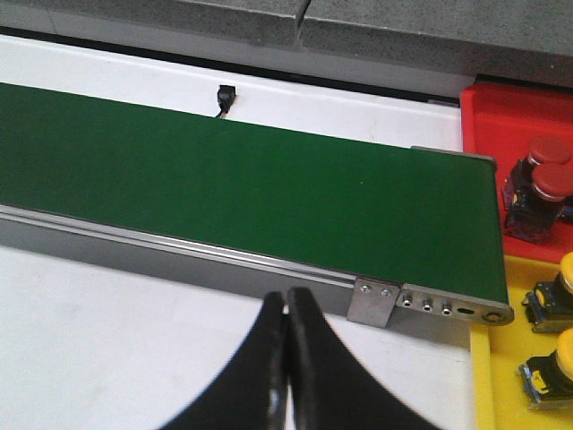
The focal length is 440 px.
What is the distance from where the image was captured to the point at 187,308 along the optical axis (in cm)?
38.7

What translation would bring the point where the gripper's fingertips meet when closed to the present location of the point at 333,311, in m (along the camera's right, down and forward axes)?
(0.040, 0.061, 0.267)

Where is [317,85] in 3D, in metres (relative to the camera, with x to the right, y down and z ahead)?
(0.046, -0.161, 0.599)

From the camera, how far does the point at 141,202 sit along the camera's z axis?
371 millimetres

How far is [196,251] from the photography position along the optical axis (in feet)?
1.149

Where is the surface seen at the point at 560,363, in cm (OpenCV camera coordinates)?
(18.4, 10.5, 29.4)

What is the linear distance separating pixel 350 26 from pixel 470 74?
0.155m

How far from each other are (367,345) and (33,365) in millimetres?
269

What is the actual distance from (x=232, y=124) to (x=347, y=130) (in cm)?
16.8

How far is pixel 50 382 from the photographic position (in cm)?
34.6

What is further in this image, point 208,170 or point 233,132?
point 233,132

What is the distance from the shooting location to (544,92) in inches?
20.73

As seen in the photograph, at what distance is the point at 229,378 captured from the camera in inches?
2.93

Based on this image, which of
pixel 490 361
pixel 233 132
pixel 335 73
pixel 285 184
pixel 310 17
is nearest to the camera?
pixel 490 361

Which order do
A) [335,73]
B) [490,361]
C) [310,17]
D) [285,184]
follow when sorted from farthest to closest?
[335,73] → [310,17] → [285,184] → [490,361]

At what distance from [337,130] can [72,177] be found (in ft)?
0.985

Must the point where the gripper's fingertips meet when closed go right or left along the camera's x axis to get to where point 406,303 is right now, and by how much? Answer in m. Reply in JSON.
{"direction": "right", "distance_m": 0.089}

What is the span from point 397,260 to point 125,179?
9.47 inches

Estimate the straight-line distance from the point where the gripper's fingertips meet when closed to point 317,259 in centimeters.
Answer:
22.5

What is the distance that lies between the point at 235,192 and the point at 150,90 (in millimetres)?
279

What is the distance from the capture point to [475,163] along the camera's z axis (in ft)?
1.331

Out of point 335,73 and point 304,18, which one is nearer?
point 304,18

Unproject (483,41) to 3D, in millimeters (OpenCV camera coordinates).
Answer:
(221, -181, 493)

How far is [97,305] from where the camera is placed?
0.387m

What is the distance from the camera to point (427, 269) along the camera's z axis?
335 mm

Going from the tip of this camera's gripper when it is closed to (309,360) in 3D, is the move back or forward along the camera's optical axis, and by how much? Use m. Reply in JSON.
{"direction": "back", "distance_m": 0.037}

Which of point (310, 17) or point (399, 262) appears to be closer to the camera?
point (399, 262)
